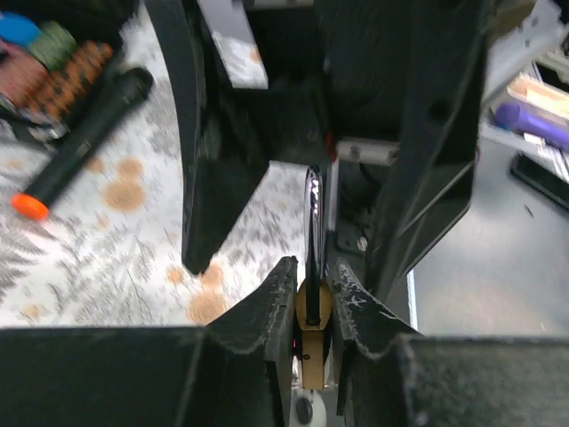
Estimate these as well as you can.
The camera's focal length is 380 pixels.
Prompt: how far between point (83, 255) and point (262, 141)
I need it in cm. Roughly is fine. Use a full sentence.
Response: Going straight from point (83, 255) to point (262, 141) covers 30 centimeters.

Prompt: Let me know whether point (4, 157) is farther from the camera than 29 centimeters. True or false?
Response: True.

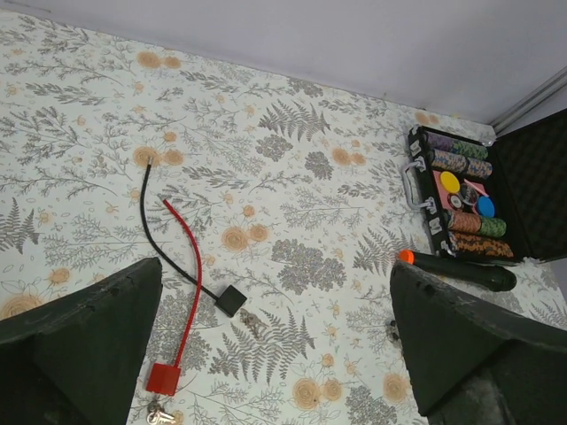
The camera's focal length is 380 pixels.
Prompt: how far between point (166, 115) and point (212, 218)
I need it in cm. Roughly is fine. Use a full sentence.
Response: Going straight from point (166, 115) to point (212, 218) covers 19 centimeters.

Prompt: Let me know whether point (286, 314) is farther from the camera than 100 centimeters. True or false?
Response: False.

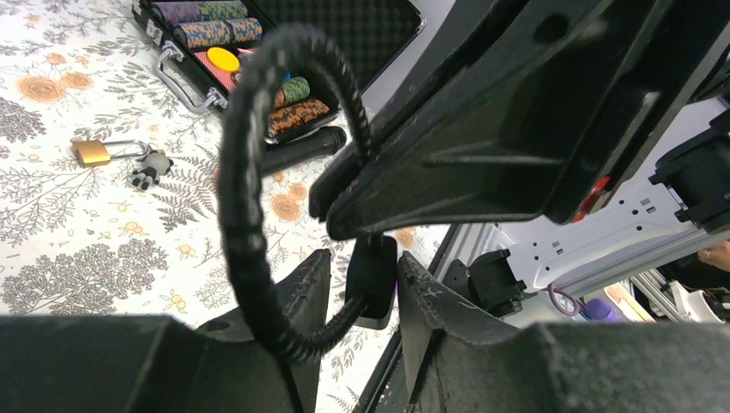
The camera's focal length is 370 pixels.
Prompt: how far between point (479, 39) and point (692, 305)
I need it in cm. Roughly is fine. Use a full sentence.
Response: Going straight from point (479, 39) to point (692, 305) covers 150 centimeters.

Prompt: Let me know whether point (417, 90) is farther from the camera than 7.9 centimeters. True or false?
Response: True.

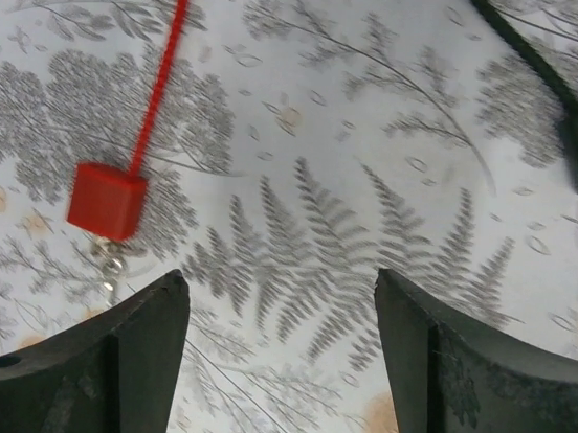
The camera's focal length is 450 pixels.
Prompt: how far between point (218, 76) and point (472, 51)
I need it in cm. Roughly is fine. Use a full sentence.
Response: Going straight from point (218, 76) to point (472, 51) covers 11 centimeters.

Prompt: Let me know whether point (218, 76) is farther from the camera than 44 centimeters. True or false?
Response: False.

